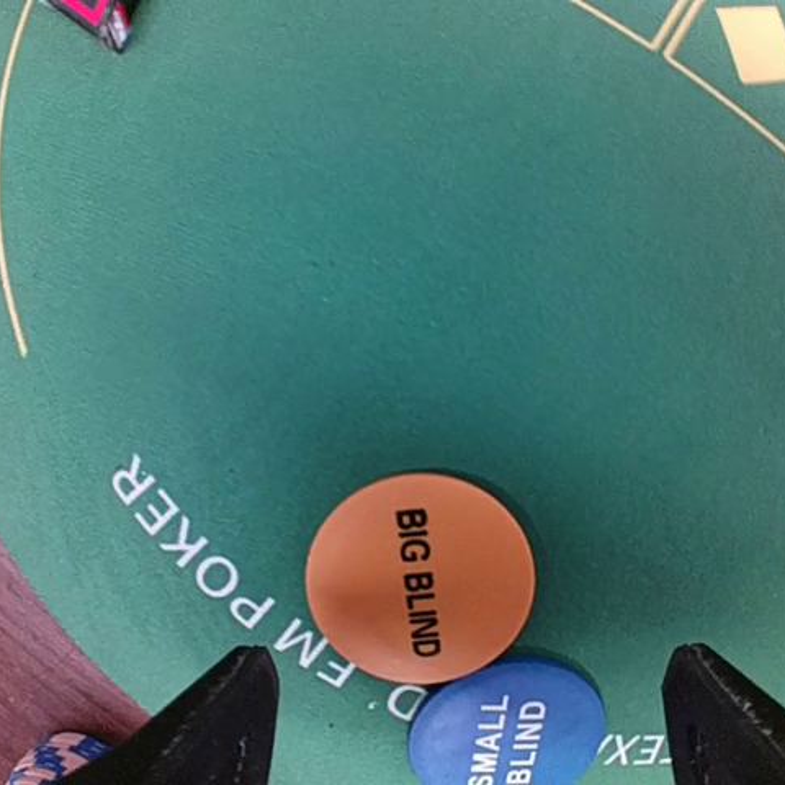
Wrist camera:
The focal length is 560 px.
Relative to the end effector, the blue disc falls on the right.
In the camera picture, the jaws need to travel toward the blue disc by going down.
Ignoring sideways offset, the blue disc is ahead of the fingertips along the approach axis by 1.2 centimeters.
